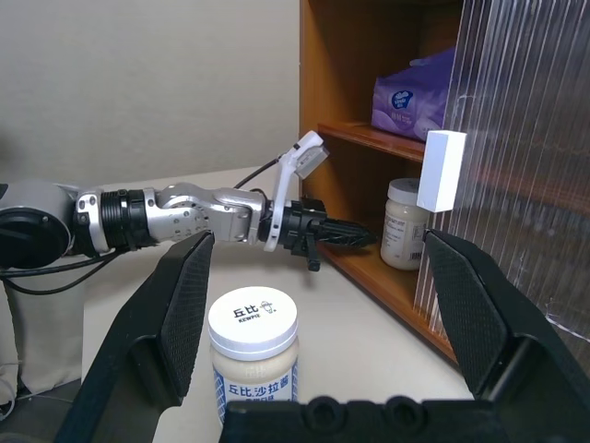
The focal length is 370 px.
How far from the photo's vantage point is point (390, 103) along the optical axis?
0.338m

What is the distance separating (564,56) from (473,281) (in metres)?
0.165

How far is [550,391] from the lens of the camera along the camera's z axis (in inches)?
2.47

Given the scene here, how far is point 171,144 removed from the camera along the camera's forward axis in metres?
0.904

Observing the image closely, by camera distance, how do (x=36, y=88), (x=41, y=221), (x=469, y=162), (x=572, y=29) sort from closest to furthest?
(x=572, y=29) → (x=469, y=162) → (x=41, y=221) → (x=36, y=88)

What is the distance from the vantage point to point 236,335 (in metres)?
0.190

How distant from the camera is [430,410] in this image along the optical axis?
6.0cm

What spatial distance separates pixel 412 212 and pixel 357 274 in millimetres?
82

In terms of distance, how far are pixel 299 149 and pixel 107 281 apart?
24.3cm

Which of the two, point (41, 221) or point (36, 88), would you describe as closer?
point (41, 221)

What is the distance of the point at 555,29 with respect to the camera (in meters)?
0.179

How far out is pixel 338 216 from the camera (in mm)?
444

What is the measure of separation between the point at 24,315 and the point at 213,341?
98.6 centimetres

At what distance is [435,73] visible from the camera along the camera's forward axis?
301 millimetres

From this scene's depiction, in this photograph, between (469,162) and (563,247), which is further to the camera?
(469,162)

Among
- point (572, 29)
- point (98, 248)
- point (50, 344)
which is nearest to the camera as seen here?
point (572, 29)

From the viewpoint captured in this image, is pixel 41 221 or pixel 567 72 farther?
pixel 41 221

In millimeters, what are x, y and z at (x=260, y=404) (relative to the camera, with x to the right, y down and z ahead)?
(-5, 31, 60)

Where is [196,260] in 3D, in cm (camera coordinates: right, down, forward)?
(-2.4, 1.0, 9.4)

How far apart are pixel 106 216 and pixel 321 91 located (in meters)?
0.241

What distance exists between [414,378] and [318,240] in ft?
0.527

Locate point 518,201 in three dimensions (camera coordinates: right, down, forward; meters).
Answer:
(0.133, -0.011, 0.210)

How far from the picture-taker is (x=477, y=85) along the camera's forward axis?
216 mm
